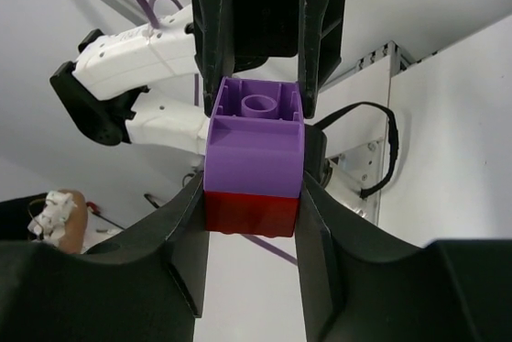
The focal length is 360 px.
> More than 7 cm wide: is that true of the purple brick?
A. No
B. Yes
A
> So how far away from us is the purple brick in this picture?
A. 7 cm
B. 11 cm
B
